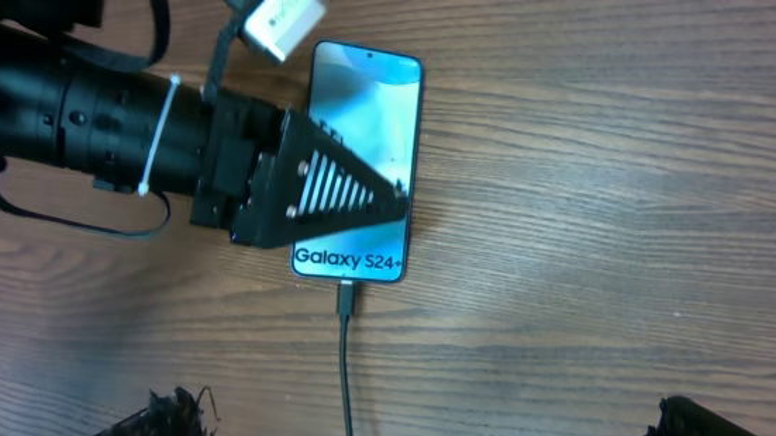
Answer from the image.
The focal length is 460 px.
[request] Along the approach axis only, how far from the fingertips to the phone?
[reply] 26.4 centimeters
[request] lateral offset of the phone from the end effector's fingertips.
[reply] Left: 5.3 centimeters
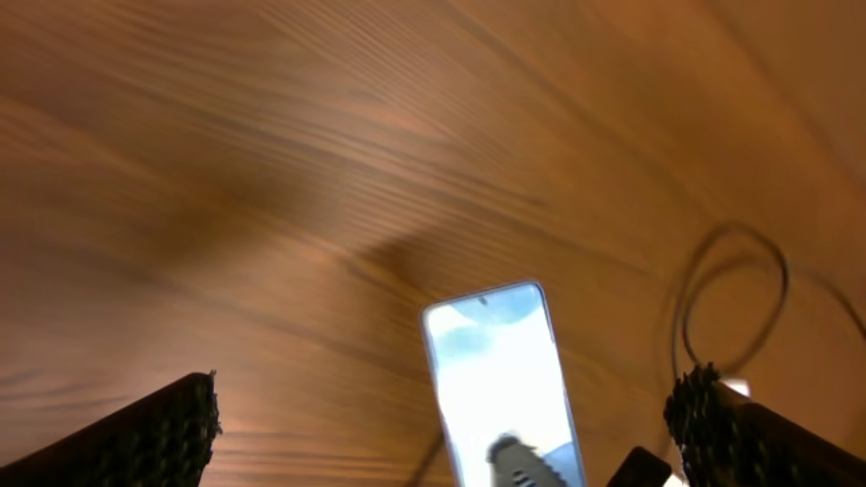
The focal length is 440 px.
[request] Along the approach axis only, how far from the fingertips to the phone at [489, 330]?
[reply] 11.5 centimeters
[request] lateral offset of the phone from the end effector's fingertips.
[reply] Right: 2.9 centimeters
